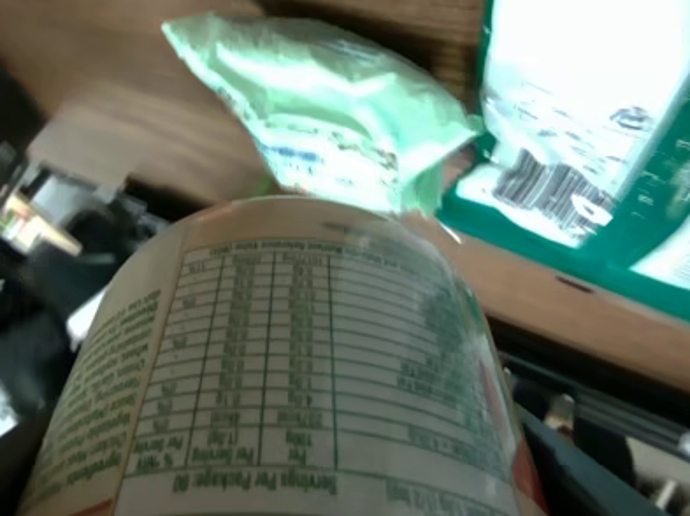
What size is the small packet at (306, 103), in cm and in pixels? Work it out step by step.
Physical size ≈ 11.6 cm
Edges: (164, 32), (440, 170)
Apparent size = √((440 - 164)² + (170 - 32)²) = 309 px
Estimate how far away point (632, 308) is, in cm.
25.8
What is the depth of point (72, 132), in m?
0.52
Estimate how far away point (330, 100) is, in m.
0.19
